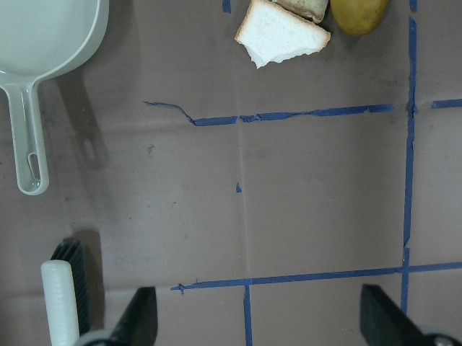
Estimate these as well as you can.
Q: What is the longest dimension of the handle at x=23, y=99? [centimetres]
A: 13.0 cm or so.
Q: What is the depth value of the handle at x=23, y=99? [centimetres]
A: 38.3 cm, roughly.
